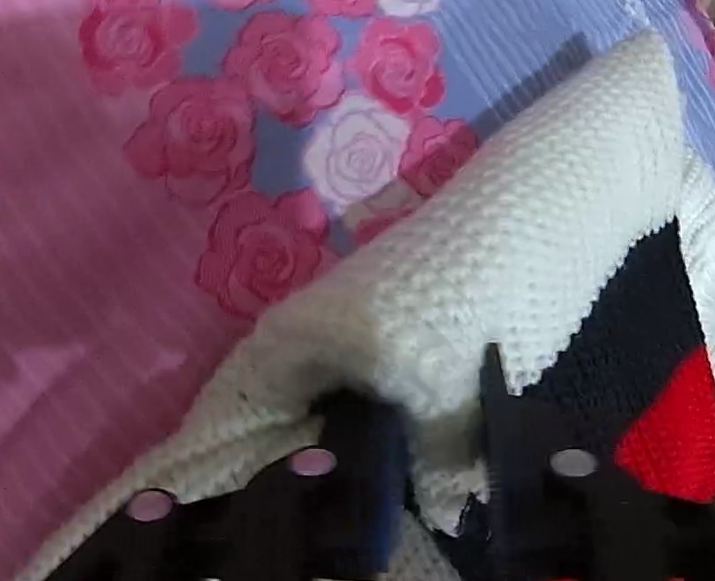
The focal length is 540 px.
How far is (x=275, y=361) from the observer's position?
111mm

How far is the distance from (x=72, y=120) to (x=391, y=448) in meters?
0.106

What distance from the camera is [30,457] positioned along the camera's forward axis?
10.8 centimetres

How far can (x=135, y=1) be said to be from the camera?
0.125 metres

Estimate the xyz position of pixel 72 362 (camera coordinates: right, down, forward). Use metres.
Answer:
(-0.068, 0.018, 0.115)

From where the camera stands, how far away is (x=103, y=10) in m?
0.121

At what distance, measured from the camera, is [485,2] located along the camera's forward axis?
19.2 centimetres

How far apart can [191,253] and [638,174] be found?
143 mm

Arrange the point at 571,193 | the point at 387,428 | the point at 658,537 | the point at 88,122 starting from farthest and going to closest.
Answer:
the point at 571,193 > the point at 88,122 > the point at 387,428 > the point at 658,537

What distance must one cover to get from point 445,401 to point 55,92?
0.118 meters

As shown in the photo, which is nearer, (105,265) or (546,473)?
(546,473)

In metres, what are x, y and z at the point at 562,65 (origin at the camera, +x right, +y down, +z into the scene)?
(0.089, -0.099, 0.214)

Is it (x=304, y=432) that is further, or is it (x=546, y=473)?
(x=304, y=432)

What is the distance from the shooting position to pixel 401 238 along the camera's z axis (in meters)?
0.121

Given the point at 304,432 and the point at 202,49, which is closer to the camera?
the point at 304,432

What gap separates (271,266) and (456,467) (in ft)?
0.226

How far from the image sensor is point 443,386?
0.355ft

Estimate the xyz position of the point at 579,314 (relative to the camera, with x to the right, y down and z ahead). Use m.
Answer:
(0.063, 0.008, 0.147)

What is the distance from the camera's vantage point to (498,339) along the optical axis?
120 mm

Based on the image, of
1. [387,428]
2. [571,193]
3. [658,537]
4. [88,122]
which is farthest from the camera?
[571,193]

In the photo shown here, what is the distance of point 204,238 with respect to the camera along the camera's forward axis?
0.134 m

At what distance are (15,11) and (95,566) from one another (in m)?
0.128

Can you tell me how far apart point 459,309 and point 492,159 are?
5.0cm
